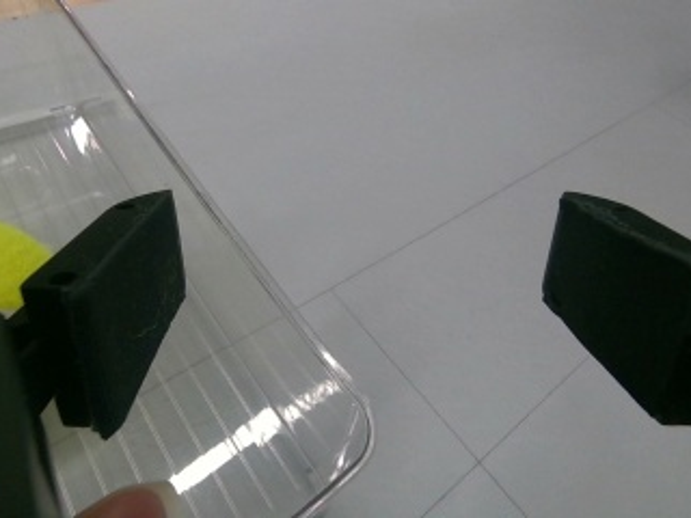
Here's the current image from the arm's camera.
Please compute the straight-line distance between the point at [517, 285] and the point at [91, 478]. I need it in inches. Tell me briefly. Estimated: 7.5 inches.
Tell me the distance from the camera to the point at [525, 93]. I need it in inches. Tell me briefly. That's 13.3 inches.
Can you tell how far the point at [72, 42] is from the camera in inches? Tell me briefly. Somewhere near 12.0 inches.
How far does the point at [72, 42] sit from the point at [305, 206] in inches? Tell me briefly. It comes to 8.3 inches.
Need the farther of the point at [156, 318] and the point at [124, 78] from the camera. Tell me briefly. The point at [124, 78] is the farther one.
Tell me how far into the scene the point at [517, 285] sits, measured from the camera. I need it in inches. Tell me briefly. Somewhere near 8.9 inches.
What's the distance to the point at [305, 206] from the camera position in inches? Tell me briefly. 9.4 inches, roughly.
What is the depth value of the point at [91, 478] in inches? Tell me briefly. Maybe 5.9 inches.
